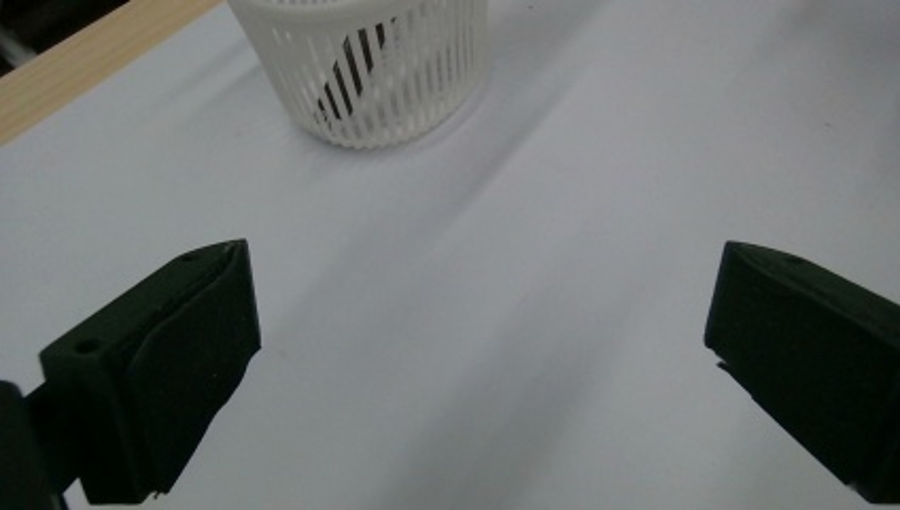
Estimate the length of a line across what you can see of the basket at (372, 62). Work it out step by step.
True size: about 11.7 cm
Opposite edges: (268, 74), (482, 74)
Size in pixels = 482 - 268 = 214 px
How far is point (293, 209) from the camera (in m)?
0.24
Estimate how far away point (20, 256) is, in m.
0.23
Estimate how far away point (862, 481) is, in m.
0.06
